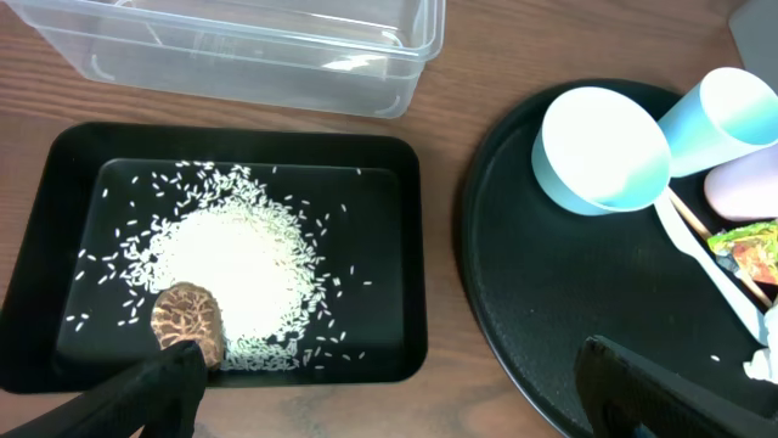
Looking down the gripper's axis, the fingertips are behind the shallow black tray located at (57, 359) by 0.128 m.
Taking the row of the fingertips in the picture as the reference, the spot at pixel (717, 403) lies below it.
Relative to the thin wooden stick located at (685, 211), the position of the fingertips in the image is lower.
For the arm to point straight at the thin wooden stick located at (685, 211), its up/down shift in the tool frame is 0.085 m down.
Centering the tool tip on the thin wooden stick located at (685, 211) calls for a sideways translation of 0.280 m to the right.
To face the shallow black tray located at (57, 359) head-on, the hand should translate 0.230 m to the left and 0.133 m down.
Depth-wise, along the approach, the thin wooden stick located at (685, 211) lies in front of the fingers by 0.269 m.
